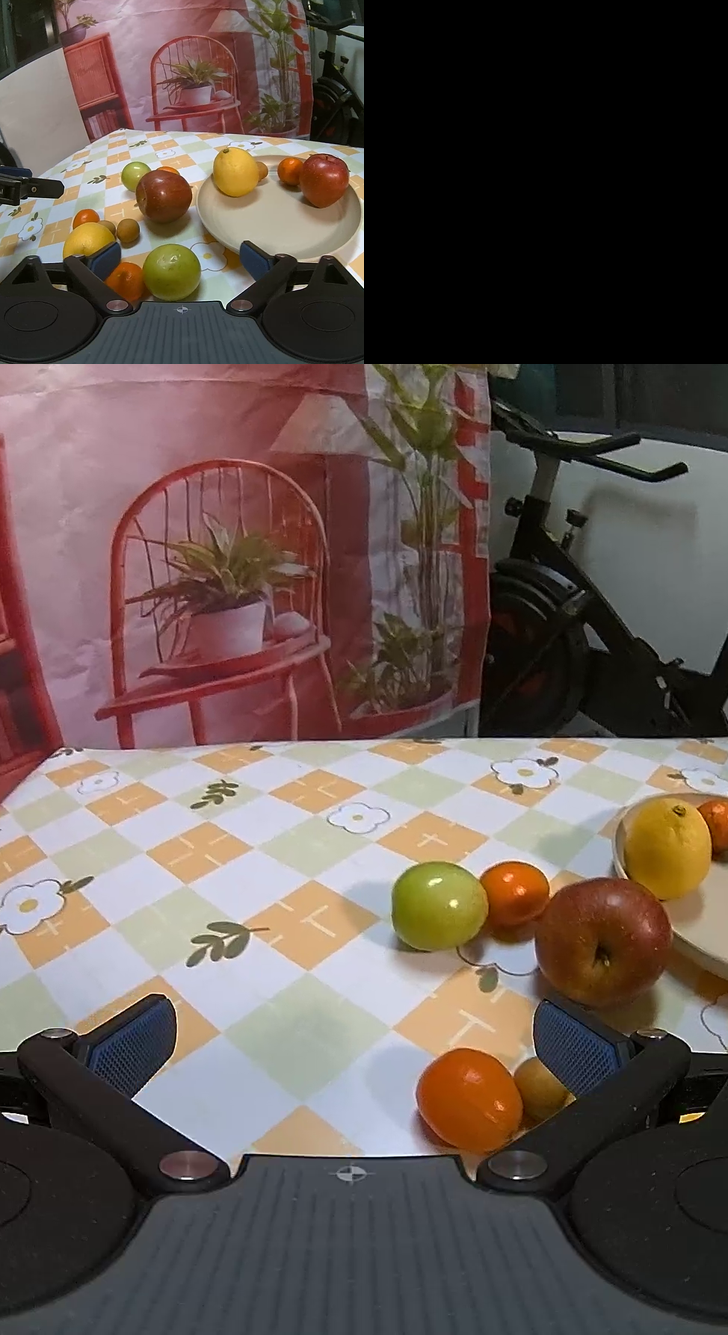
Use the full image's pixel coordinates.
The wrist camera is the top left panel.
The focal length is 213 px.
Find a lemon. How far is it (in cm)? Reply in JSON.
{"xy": [235, 171], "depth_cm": 23.0}
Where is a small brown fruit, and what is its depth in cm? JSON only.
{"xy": [262, 171], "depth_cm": 26.8}
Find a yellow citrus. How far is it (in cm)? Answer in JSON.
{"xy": [88, 239], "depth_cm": 16.9}
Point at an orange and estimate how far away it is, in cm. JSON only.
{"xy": [126, 280], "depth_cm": 16.0}
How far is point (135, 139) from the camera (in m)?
0.563
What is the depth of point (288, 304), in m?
0.053
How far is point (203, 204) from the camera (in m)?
0.239
